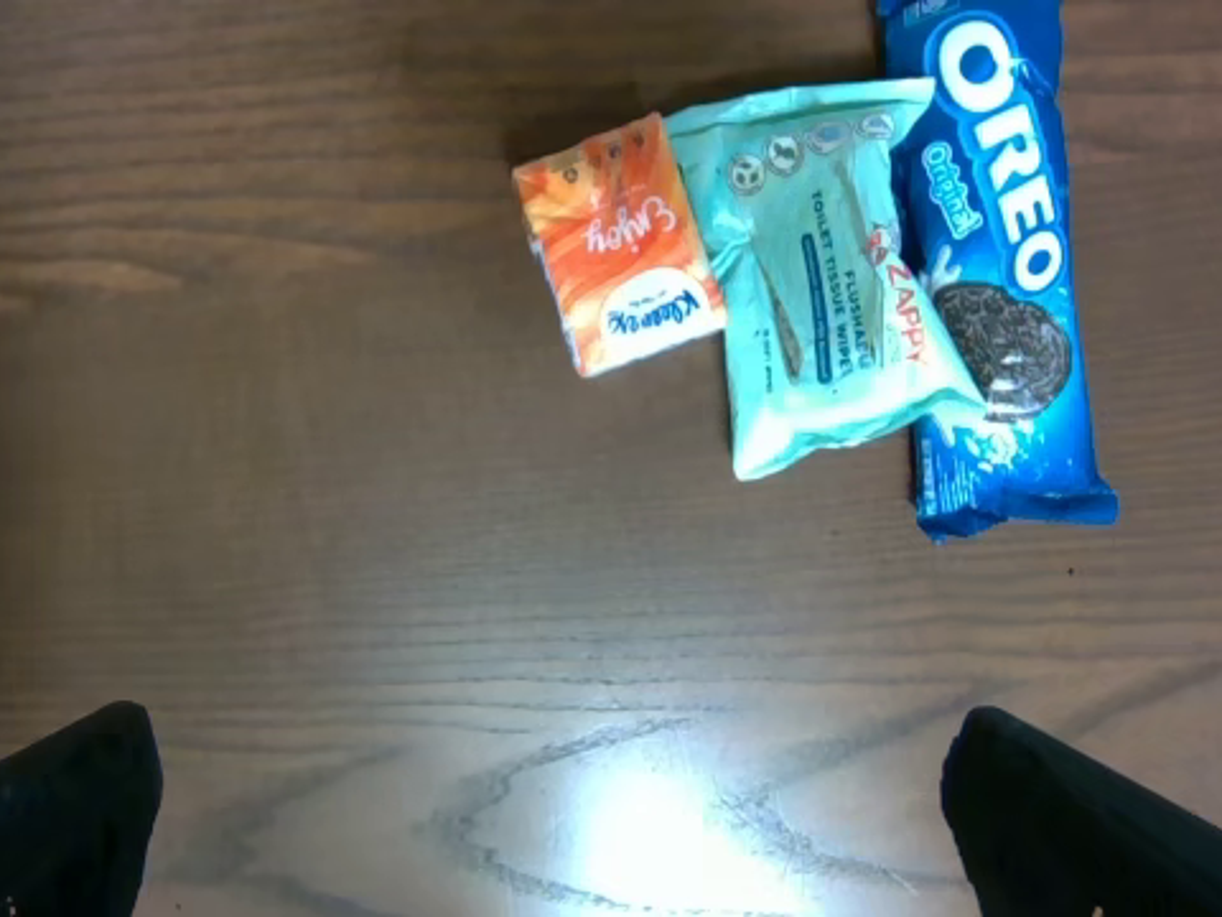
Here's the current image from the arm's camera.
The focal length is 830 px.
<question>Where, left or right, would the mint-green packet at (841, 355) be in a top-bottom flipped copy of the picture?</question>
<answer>right</answer>
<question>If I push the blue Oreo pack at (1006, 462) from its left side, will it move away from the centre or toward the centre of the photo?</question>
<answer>away from the centre</answer>
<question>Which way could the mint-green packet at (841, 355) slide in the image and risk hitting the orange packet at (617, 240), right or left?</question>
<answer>left</answer>
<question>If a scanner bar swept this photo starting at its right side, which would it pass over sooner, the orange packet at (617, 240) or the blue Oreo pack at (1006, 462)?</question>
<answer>the blue Oreo pack</answer>
